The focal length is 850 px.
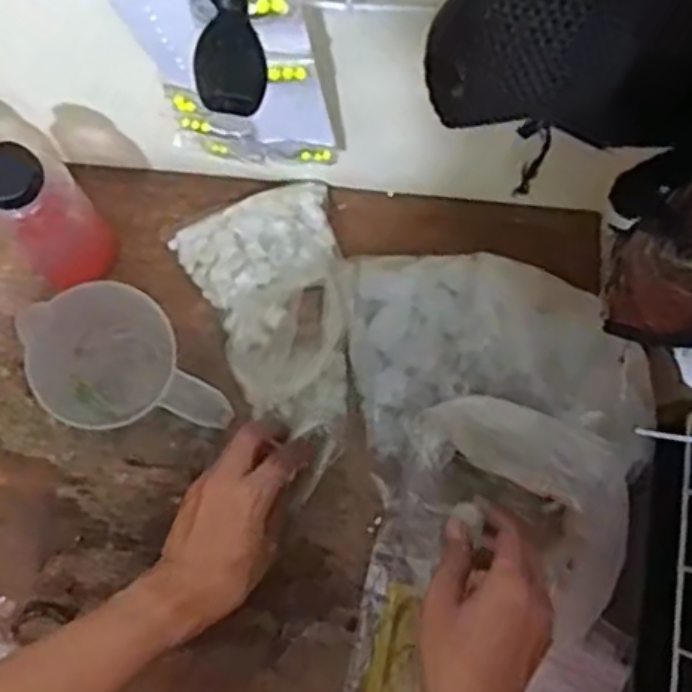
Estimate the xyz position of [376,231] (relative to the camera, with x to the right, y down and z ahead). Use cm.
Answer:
(2.4, -9.9, 72.5)

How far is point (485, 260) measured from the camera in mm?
649

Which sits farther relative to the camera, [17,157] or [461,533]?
[461,533]

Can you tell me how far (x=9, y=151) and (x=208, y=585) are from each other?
1.013ft

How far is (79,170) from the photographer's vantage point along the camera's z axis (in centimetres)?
70.0

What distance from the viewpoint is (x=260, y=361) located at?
2.140 ft

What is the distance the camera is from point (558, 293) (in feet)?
2.102

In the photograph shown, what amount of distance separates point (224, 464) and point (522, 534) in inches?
8.15

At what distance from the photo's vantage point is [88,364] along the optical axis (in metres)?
0.672

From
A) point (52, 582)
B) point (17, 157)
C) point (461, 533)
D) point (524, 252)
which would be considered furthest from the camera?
point (524, 252)

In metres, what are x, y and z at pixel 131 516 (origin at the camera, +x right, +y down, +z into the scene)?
(-0.171, 0.134, 0.665)

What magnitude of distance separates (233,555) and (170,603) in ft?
0.168

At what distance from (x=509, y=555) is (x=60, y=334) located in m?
0.368

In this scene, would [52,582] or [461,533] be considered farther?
[52,582]

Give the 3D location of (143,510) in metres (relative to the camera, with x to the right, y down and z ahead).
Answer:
(-0.162, 0.130, 0.667)

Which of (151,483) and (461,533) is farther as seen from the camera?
(151,483)

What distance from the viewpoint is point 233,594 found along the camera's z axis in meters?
0.574

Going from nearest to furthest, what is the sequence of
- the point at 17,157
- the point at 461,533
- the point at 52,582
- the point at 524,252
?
the point at 17,157 → the point at 461,533 → the point at 52,582 → the point at 524,252

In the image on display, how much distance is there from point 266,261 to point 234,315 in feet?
0.163

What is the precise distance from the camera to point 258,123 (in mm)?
548

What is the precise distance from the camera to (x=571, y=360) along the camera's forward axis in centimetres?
65.2

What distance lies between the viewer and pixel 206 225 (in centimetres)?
67.8

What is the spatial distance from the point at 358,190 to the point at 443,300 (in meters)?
0.128
